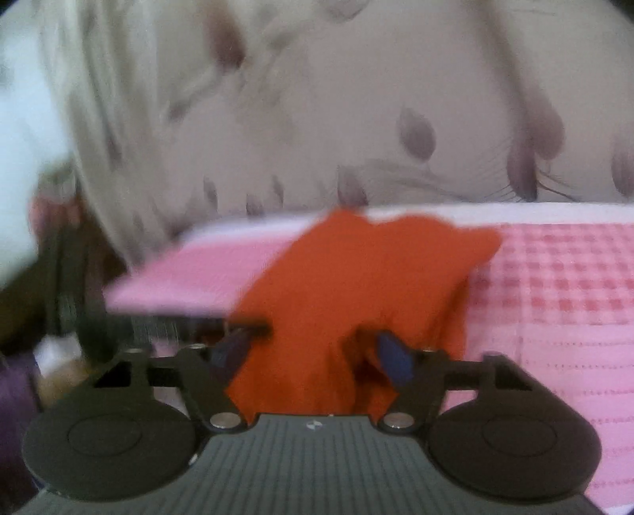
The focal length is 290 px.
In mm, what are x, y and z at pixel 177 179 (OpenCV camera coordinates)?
(-350, -229, 697)

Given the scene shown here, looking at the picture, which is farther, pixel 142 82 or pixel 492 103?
pixel 142 82

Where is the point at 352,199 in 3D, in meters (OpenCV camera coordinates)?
(0.070, -0.112, 0.481)

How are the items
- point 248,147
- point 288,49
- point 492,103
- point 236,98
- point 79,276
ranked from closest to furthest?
point 79,276 → point 492,103 → point 288,49 → point 236,98 → point 248,147

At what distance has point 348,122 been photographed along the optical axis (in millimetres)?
404

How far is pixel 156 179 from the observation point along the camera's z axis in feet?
2.269

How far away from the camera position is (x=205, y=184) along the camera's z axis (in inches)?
26.57

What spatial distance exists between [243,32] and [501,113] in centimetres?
40.5

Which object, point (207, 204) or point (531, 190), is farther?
point (207, 204)

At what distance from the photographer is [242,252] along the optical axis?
503 millimetres

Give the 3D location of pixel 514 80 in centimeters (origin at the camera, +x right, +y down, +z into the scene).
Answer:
(24.3, -22.1, 23.4)

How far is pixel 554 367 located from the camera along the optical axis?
0.129m

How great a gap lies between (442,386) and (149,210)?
865mm

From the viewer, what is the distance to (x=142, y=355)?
3.15 inches

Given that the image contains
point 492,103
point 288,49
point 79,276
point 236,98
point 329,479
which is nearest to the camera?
point 329,479

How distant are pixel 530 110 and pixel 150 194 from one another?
0.844 meters

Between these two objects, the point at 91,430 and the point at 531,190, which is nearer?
the point at 91,430

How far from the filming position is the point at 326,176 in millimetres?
480

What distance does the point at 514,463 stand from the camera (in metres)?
0.036

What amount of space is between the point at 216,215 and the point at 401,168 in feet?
1.614

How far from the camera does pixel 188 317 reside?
0.602 feet

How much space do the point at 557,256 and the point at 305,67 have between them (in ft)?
1.377
